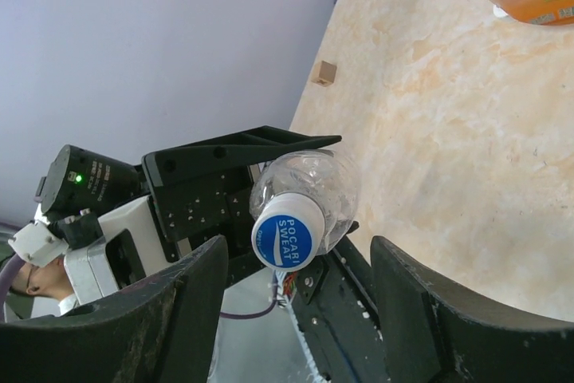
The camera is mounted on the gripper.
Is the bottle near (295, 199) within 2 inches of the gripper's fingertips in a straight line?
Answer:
yes
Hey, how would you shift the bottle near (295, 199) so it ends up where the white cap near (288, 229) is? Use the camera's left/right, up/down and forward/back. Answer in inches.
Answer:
left 0.1; down 0.5; back 0.4
